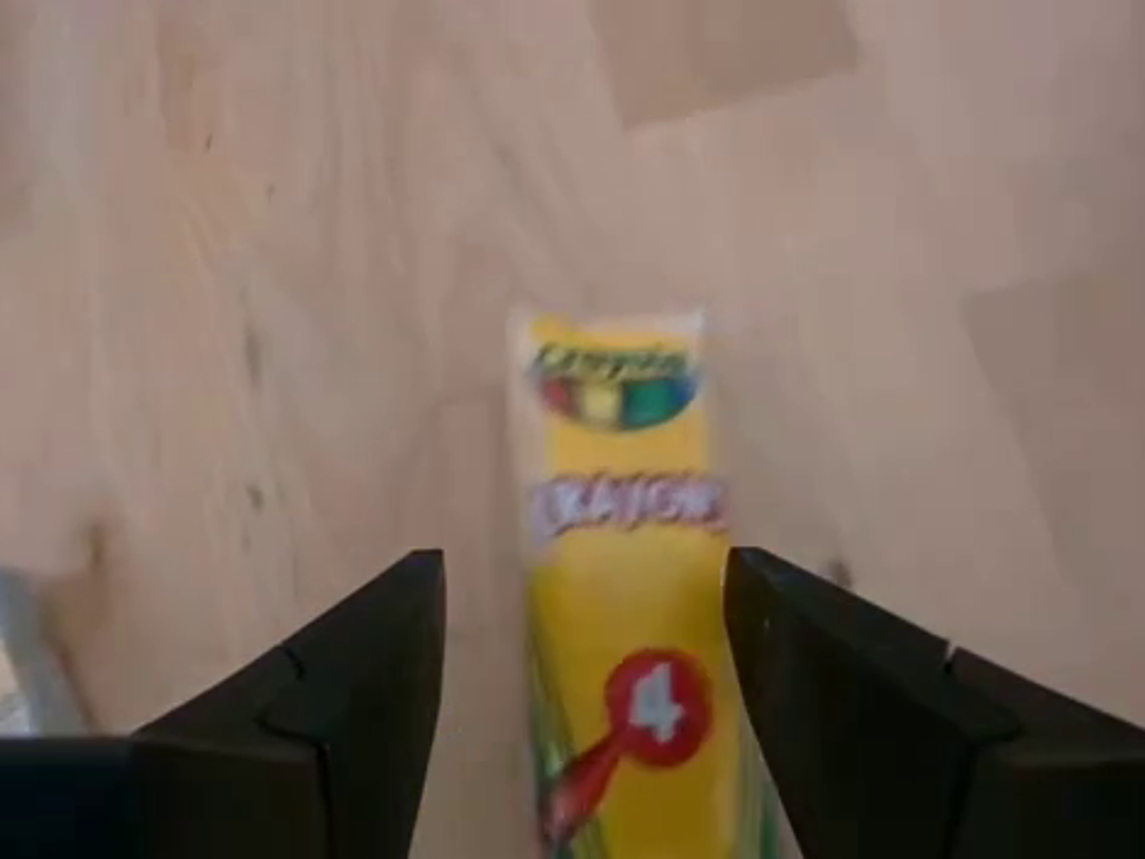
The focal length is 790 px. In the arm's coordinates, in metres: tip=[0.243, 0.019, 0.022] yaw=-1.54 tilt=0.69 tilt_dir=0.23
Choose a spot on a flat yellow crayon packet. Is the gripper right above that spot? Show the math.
Flat yellow crayon packet: at (633, 562)
Going straight down, the gripper lands at: (590, 580)
Offset right in the image ≈ 0.006 m
Offset up in the image ≈ 0.003 m
Image right, in the arm's axes = (cos(yaw), sin(yaw)) = (cos(-1.54), sin(-1.54)) = (0.031, -1.000)
Image up, in the arm's axes = (-sin(yaw), cos(yaw)) = (1.000, 0.031)
Move = offset right * image right + offset up * image up = 0.006 * (0.031, -1.000) + 0.003 * (1.000, 0.031) = (0.003, -0.006) m
Target = tip + move = (0.243, 0.019) + (0.003, -0.006) = (0.246, 0.013) m
Length of the move = sqrt(0.003^2 + (-0.006)^2) = 0.007 m
Lined up (within 0.02 m)? 0.007 < 0.02, so yes
